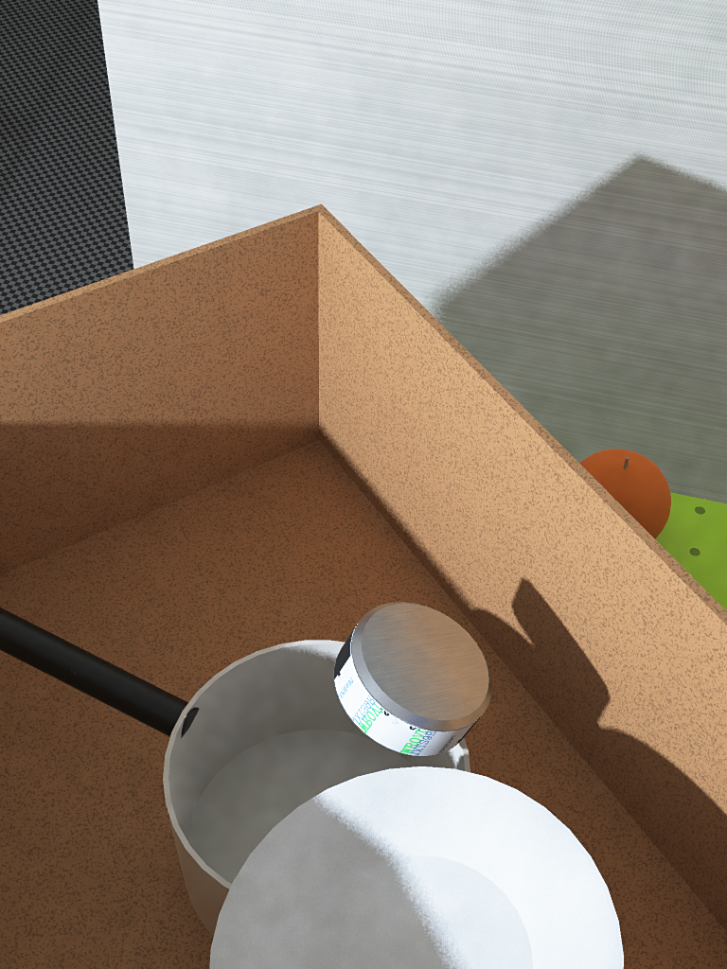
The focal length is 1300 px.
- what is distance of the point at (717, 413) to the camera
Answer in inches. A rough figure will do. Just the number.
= 53
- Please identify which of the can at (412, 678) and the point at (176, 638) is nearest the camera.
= can at (412, 678)
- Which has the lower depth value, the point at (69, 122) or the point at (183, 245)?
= point at (183, 245)
